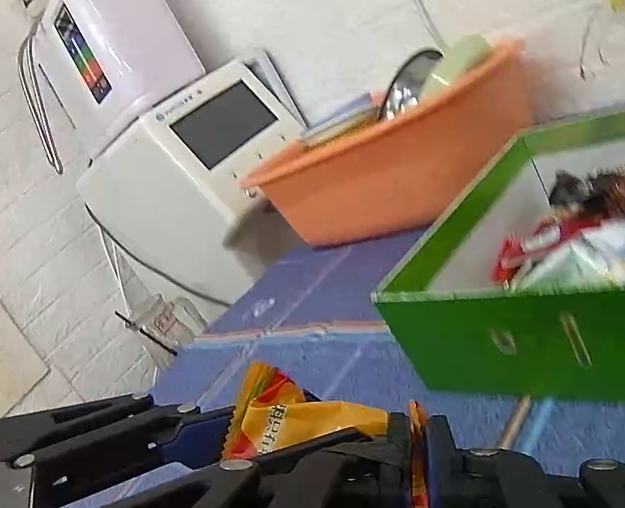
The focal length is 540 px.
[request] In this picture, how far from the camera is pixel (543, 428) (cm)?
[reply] Roughly 22.8 cm
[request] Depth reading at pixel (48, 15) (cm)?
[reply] Roughly 79.5 cm
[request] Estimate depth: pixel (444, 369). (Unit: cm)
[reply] Roughly 27.9 cm
